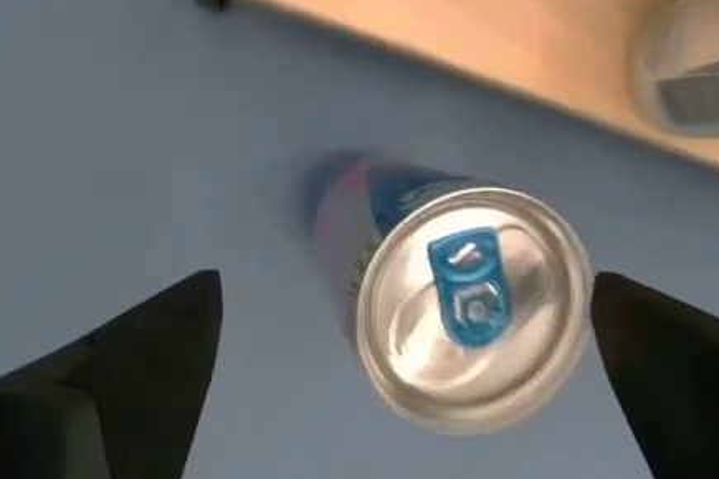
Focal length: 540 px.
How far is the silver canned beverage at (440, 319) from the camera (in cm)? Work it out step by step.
Actual span ≈ 5.9 cm
Edges: (418, 422), (472, 178)
Span in the image = √((472 − 418)² + (422 − 178)²) = 250 px
Depth = focal length × actual span ÷ span in the image = 540 × 5.9 ÷ 250 = 12.7 cm
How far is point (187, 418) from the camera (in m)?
0.087
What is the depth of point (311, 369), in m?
0.247
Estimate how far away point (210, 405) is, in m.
0.240
